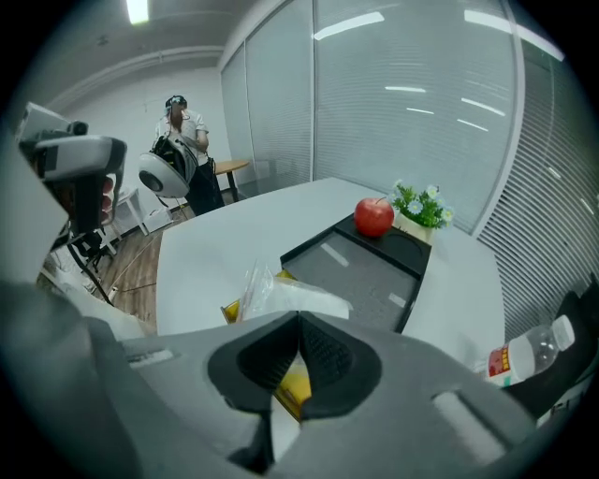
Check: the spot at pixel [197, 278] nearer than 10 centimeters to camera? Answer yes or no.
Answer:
No
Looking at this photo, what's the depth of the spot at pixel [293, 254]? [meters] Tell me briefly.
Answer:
Along the camera's viewing axis, the spot at pixel [293, 254] is 0.250 meters out.
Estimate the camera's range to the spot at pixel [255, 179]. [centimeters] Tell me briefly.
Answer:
The z-distance from the camera to the spot at pixel [255, 179] is 193.4 centimeters.
